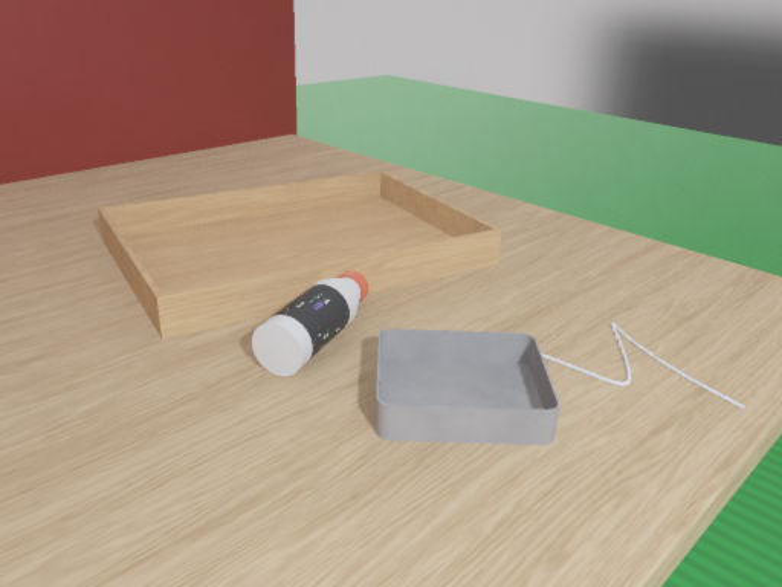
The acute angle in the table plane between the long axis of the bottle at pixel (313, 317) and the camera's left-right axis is 66°.
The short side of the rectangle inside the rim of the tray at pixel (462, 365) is 103 mm.
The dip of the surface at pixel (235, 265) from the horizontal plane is 0°.
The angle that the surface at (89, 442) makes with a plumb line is 90°.
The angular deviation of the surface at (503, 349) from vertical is 0°.
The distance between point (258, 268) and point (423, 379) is 252 mm.
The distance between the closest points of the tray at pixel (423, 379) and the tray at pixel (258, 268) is 115 mm.
